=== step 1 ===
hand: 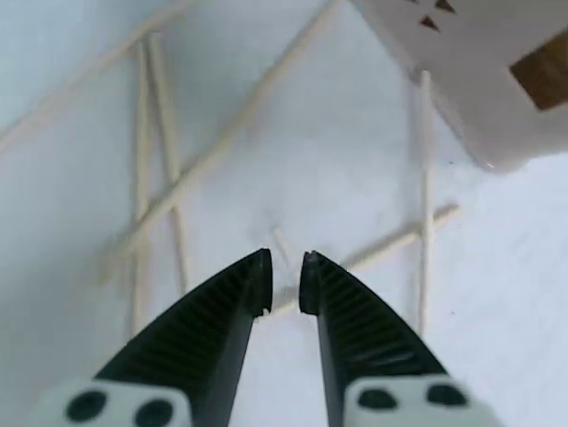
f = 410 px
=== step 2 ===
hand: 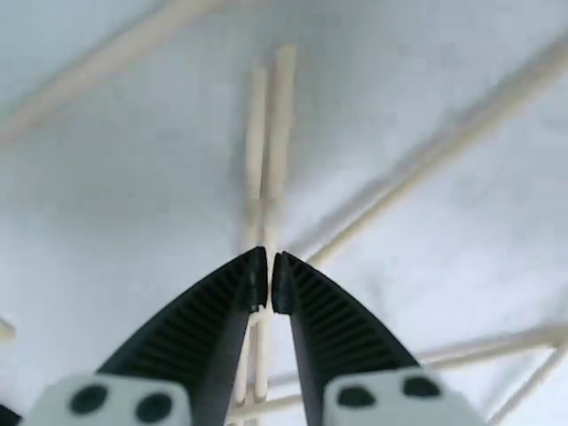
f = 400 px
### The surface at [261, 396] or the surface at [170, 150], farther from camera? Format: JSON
{"value": "surface at [261, 396]"}

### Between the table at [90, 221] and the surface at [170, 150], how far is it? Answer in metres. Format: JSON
{"value_m": 0.040}

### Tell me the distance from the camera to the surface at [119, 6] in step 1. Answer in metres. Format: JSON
{"value_m": 0.213}

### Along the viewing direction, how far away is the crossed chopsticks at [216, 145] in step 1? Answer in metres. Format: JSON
{"value_m": 0.213}

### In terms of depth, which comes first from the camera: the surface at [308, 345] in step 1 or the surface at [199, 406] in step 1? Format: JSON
{"value": "surface at [199, 406] in step 1"}

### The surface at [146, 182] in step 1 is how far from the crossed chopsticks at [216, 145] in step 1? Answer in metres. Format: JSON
{"value_m": 0.039}

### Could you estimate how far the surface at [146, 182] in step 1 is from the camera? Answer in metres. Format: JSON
{"value_m": 0.209}

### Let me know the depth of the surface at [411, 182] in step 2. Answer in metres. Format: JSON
{"value_m": 0.126}

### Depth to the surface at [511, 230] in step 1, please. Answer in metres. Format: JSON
{"value_m": 0.221}

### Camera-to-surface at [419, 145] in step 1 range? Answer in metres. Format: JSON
{"value_m": 0.220}

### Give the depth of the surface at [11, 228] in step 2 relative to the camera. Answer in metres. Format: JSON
{"value_m": 0.138}

